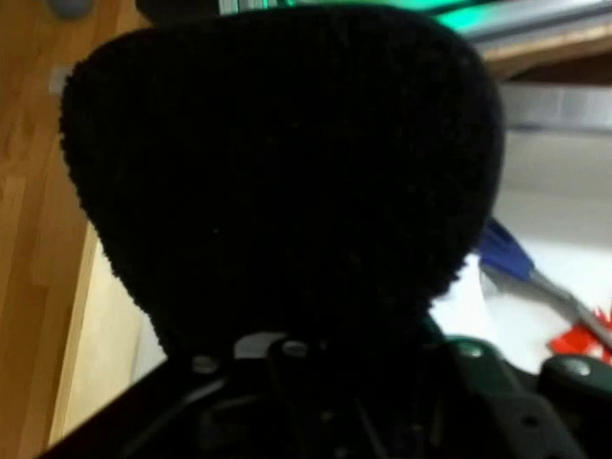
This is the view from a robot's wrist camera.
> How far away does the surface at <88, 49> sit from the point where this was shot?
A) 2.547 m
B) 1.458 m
B)
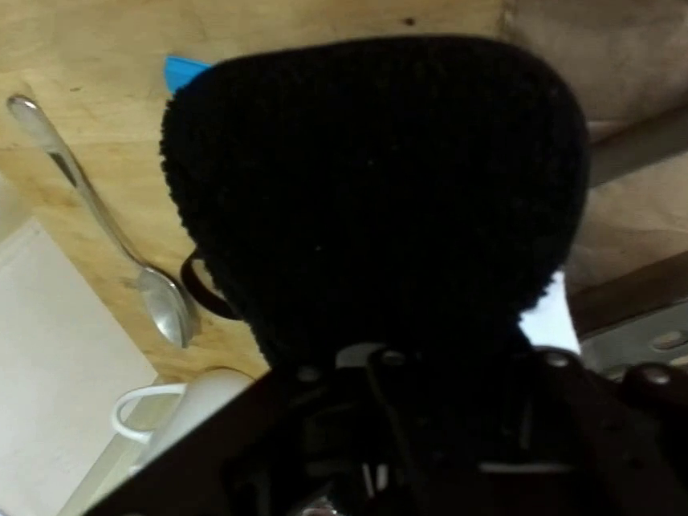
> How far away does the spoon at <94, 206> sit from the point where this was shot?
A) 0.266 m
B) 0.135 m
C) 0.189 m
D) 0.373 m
D)
